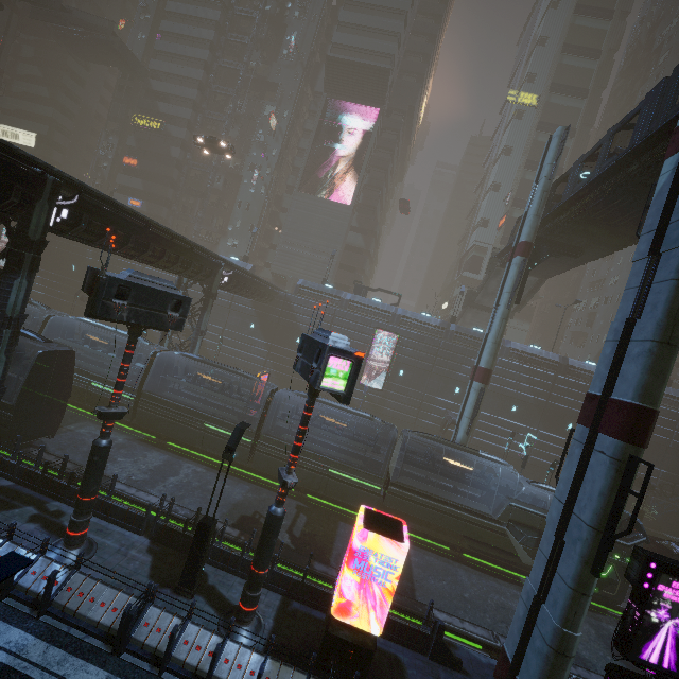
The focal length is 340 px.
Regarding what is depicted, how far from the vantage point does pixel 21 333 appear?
16.6 meters

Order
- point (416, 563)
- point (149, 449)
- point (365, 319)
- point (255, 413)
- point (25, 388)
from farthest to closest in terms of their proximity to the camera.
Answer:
point (365, 319)
point (255, 413)
point (149, 449)
point (416, 563)
point (25, 388)

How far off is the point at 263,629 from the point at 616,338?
47.2 ft

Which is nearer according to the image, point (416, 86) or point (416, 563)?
point (416, 563)

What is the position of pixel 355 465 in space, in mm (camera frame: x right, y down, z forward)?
(1097, 8384, 22641)

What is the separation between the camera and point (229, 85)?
54.8 m

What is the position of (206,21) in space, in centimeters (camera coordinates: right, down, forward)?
(-2000, -4773, 5100)

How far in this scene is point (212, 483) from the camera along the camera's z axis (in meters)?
20.0

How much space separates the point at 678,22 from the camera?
51500 mm

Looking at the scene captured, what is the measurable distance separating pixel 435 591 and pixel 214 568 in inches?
429

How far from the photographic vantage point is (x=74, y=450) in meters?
19.0

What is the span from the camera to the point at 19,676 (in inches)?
307

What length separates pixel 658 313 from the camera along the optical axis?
940 centimetres

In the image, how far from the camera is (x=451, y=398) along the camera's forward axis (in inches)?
1438

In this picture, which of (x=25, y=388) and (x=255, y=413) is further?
(x=255, y=413)

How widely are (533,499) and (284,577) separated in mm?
16312

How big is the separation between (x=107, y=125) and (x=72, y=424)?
55032mm

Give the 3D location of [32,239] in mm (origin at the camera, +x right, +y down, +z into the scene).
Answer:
(-11563, -3774, 12781)

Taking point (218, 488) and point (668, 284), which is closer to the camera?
point (668, 284)

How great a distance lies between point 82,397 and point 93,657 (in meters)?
18.2

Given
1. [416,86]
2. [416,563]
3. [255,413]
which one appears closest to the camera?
[416,563]

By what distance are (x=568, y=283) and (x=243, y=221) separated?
5918 cm

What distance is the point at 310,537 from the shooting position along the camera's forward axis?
17812 millimetres
